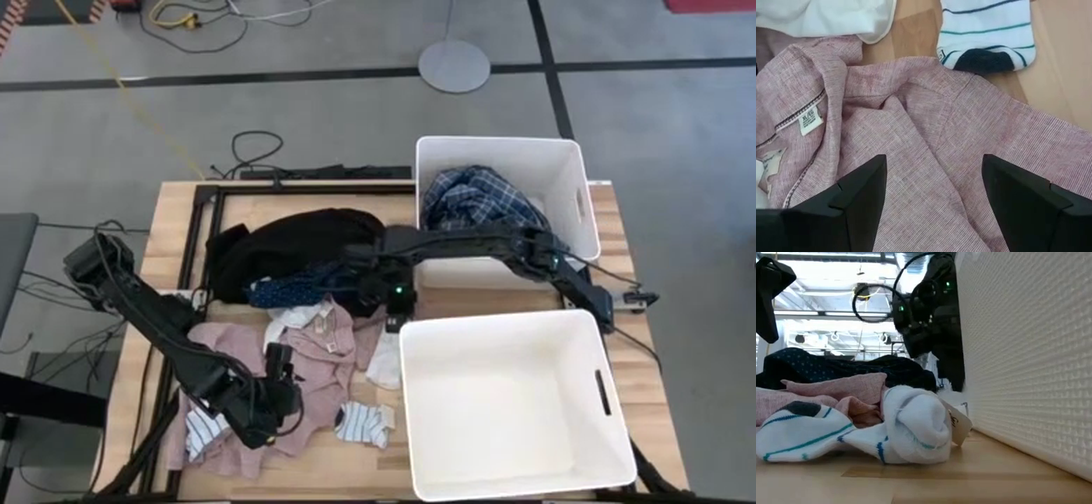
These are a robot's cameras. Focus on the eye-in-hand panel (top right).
Question: how far forward must the claw go to be level with the pink shirt at [917, 126]
Answer: 84 millimetres

Question: From the jaws, how far left or right is the pink shirt at [917, 126]?
Answer: left by 7 millimetres

